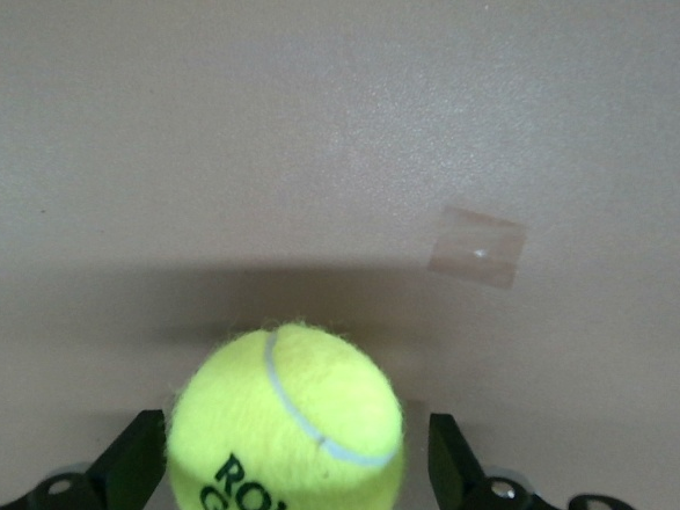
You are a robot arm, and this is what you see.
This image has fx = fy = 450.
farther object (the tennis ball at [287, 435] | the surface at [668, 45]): The surface at [668, 45].
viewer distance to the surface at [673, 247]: 15.2 centimeters.
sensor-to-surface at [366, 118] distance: 15.6 centimeters.
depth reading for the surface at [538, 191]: 15.4 centimeters.
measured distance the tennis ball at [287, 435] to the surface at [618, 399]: 12.3 centimeters.
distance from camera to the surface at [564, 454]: 16.0 centimeters.
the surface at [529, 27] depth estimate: 15.0 centimeters.
